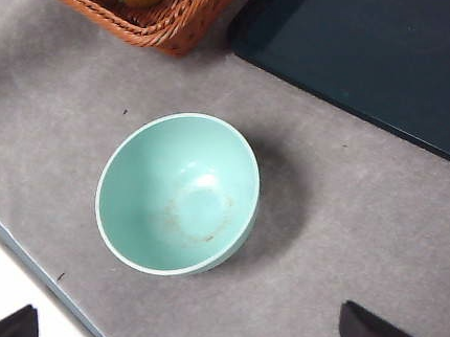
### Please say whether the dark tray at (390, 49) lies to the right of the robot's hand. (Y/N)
Y

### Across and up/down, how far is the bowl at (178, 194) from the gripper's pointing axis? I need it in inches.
Left 0.4 in; down 2.3 in

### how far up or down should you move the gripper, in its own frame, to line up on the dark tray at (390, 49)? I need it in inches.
Up 2.0 in

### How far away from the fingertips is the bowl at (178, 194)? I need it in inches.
About 10.3 in

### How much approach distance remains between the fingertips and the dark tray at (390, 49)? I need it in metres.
About 0.279 m

